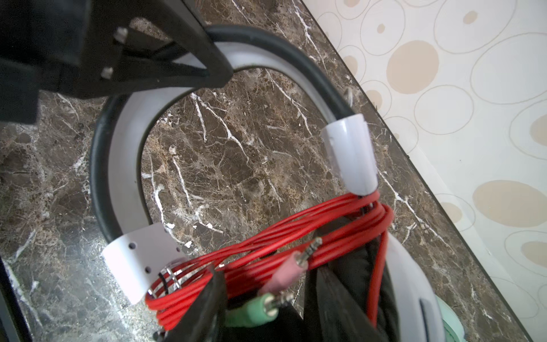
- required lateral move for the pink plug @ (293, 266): Right.
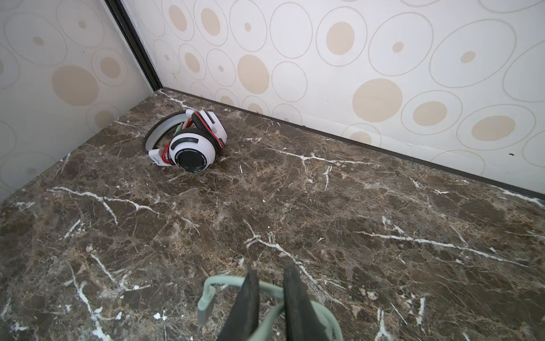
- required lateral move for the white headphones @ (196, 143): Left.
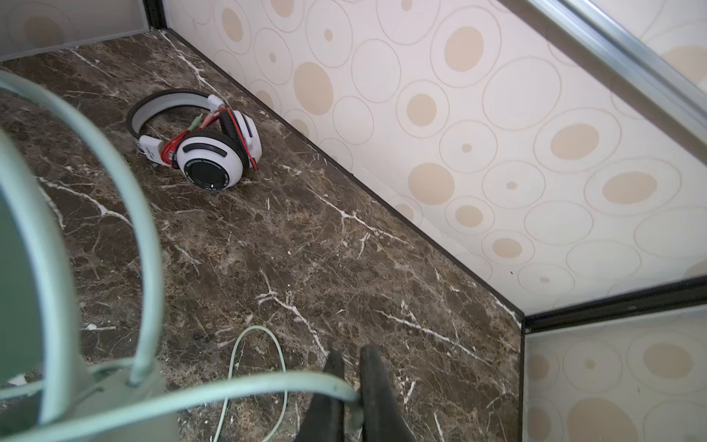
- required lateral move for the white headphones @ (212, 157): Left.
